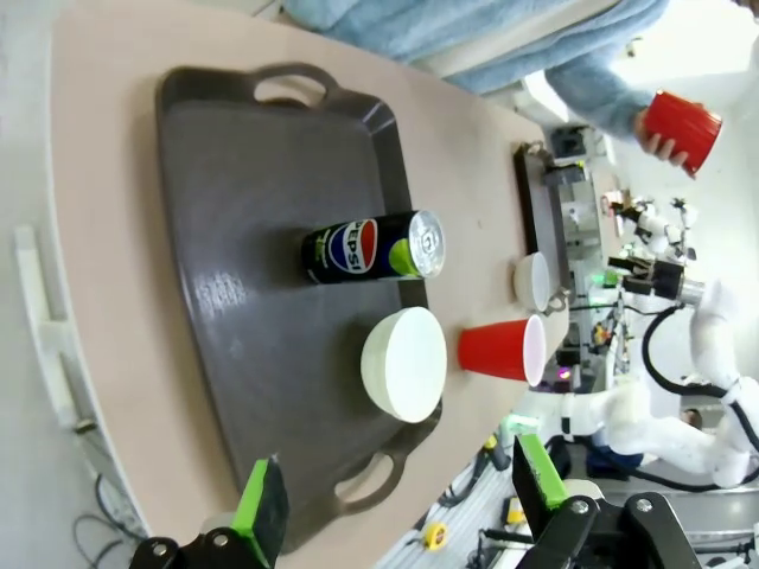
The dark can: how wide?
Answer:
4.5 cm.
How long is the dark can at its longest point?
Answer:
12.0 cm.
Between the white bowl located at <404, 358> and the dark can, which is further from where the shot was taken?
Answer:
The white bowl.
